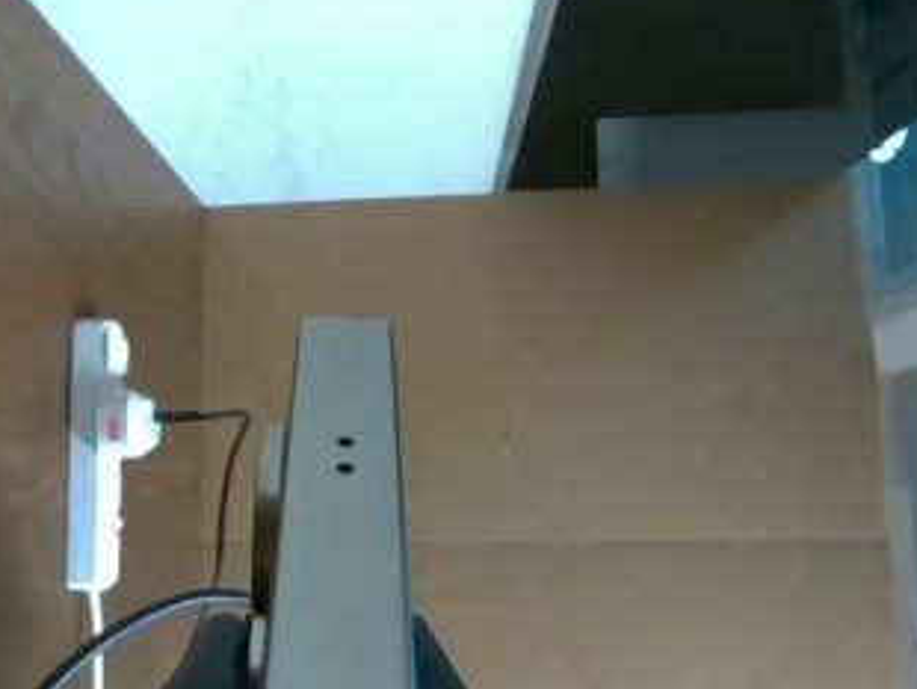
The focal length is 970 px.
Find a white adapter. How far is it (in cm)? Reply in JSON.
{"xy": [110, 412], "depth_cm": 71.5}
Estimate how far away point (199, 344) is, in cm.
117.2
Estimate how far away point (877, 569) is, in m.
1.021
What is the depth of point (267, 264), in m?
1.188
